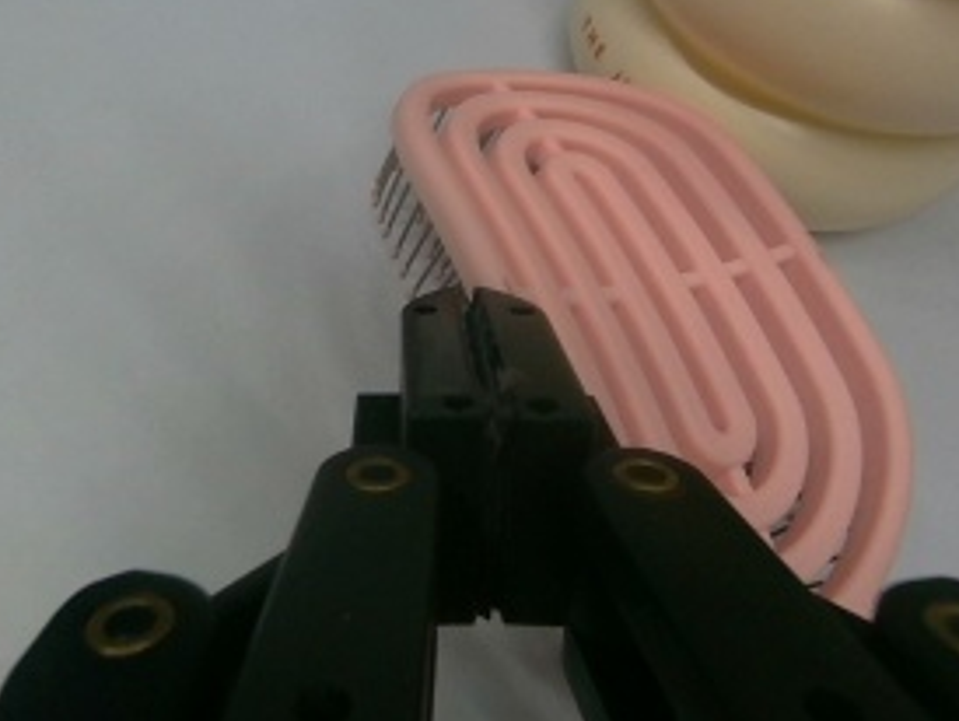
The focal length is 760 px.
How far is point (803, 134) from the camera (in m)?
0.151
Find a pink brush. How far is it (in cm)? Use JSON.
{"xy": [666, 316], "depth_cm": 10.9}
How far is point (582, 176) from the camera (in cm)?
13.4
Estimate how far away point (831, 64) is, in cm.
13.4
